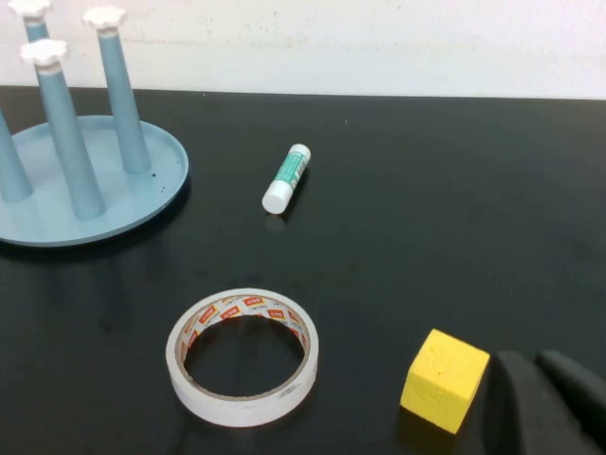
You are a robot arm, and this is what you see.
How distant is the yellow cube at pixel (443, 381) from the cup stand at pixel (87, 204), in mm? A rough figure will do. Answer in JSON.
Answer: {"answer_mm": 309}
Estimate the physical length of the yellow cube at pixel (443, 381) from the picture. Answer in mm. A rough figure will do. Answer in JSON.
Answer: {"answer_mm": 50}
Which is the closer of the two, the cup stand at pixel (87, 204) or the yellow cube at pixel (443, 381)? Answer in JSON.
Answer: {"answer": "yellow cube"}
